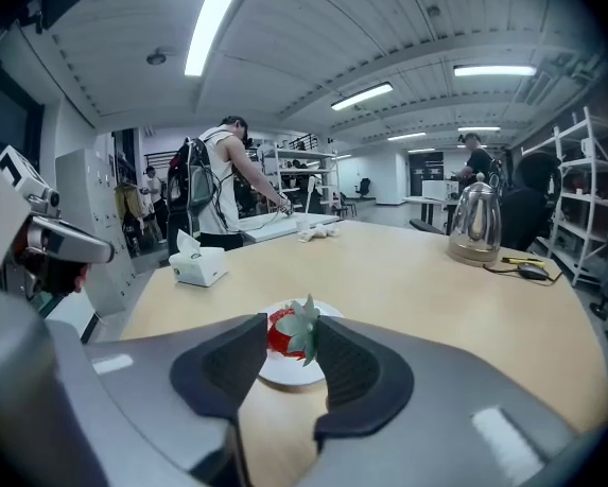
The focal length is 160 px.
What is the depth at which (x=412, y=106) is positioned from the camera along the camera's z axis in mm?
2527

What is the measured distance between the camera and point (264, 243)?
661mm

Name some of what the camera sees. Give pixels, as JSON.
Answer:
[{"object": "strawberry", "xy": [285, 334]}]

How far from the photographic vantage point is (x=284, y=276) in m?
0.393

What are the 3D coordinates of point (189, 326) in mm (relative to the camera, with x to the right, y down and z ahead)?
(-203, 152, 231)

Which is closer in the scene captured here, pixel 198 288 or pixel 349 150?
pixel 198 288

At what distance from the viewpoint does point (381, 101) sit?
2590 mm

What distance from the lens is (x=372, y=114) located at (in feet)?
9.802

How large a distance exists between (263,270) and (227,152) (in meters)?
0.803

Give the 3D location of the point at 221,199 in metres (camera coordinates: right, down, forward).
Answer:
(-0.478, -0.251, 0.840)

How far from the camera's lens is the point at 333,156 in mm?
3865

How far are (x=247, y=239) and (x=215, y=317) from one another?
63.8 cm

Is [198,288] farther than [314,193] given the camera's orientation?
No

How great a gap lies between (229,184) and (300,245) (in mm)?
638

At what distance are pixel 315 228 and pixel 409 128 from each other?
5.700 m

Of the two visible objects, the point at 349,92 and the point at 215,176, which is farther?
the point at 349,92

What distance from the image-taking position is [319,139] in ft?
13.284

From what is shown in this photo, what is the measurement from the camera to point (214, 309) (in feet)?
0.919
